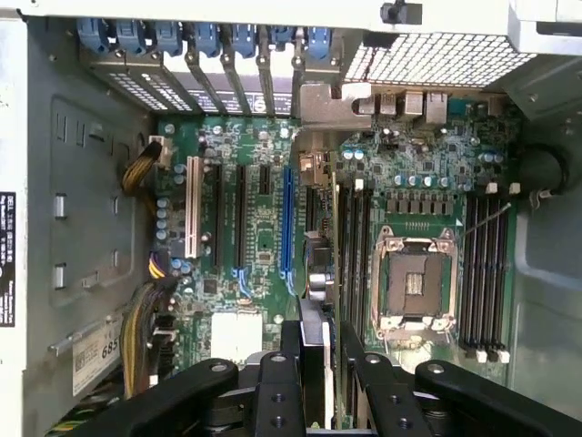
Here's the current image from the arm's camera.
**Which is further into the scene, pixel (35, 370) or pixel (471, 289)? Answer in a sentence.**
Pixel (471, 289) is more distant.

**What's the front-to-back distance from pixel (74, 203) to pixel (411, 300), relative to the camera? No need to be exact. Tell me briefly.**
Roughly 113 mm.

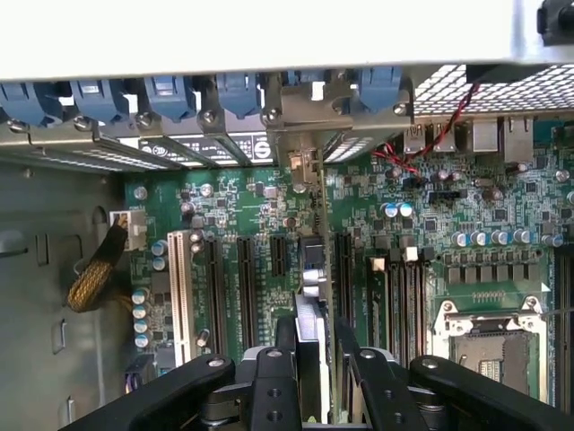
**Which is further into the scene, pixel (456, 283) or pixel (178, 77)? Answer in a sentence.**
Pixel (456, 283) is more distant.

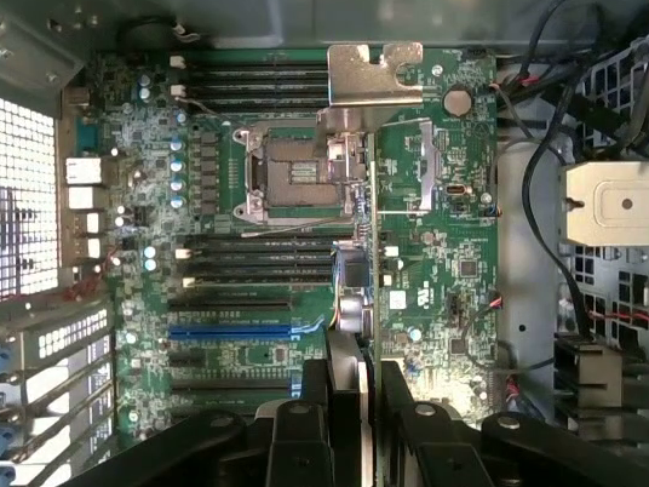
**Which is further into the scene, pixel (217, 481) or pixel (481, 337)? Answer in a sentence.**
Pixel (481, 337) is more distant.

